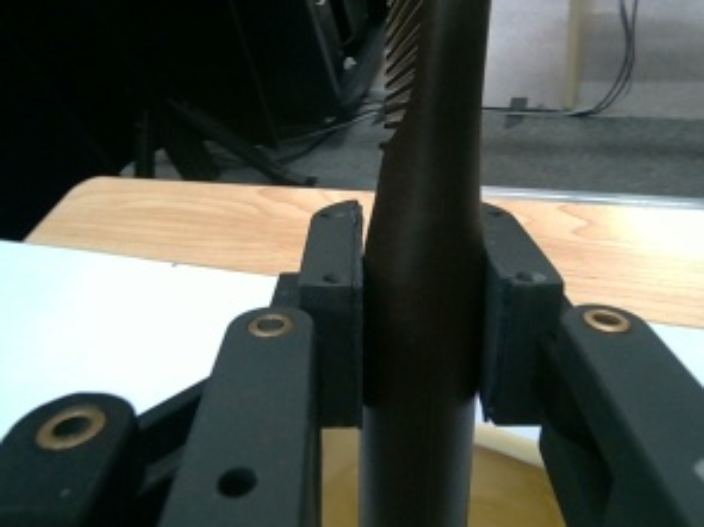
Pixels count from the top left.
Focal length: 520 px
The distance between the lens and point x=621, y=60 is 148.7cm.
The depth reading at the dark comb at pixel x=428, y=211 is 8.5cm.
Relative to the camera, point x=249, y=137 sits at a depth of 142.0cm.
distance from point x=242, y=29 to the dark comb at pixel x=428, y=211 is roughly 122.7cm
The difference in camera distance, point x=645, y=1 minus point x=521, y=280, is 157.7cm.
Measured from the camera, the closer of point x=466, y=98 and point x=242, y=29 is point x=466, y=98.
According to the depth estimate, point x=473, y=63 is 8.4cm from the camera.
